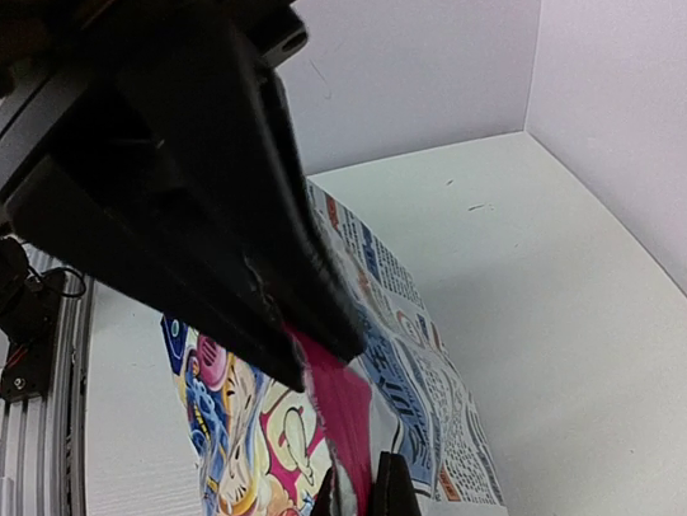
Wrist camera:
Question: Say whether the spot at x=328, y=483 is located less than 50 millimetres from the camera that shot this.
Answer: no

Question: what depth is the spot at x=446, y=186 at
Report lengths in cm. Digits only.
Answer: 60.0

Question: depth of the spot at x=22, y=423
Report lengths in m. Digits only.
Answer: 0.372

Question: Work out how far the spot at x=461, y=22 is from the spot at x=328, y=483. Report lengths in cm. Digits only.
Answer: 63.2

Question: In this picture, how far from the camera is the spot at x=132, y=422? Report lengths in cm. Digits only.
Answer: 38.8

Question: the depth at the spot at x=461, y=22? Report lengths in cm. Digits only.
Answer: 55.2

